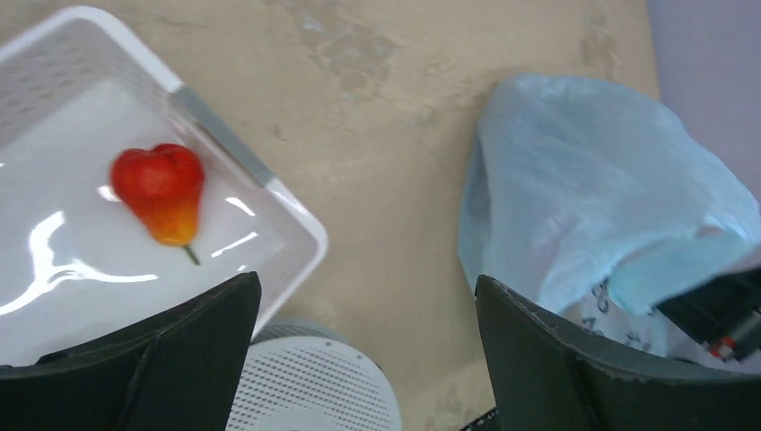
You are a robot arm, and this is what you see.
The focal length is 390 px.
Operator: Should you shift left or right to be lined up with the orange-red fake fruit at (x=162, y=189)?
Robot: Left
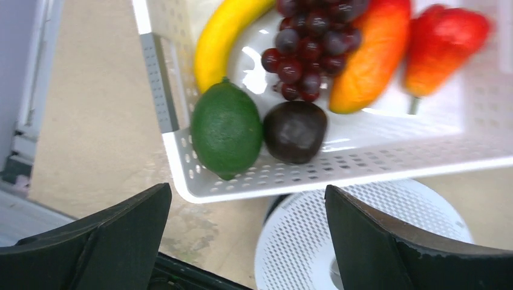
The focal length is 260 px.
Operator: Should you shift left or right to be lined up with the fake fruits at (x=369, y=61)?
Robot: Right
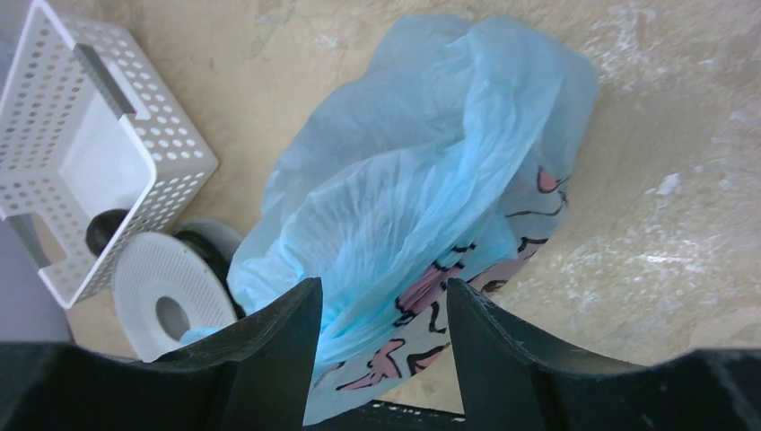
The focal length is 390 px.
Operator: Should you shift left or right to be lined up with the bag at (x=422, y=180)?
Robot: Right
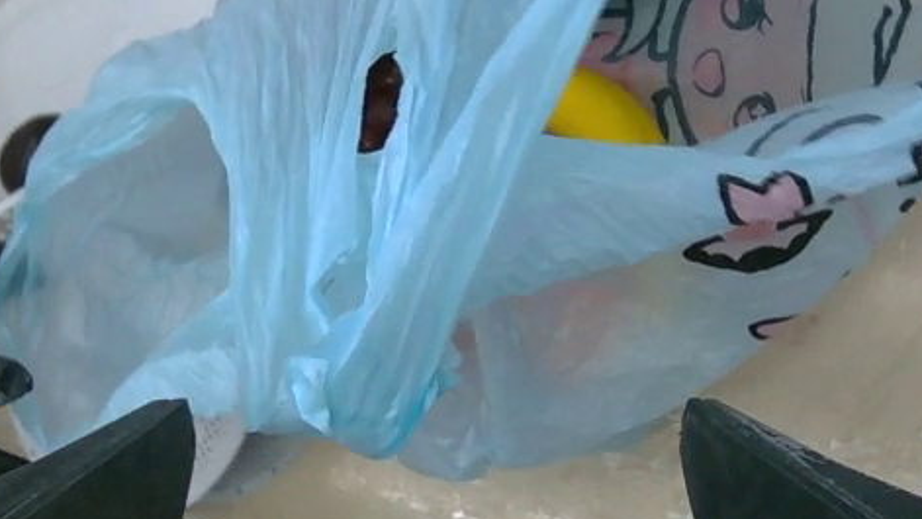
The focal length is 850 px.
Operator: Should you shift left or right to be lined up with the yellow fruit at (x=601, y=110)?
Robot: Right
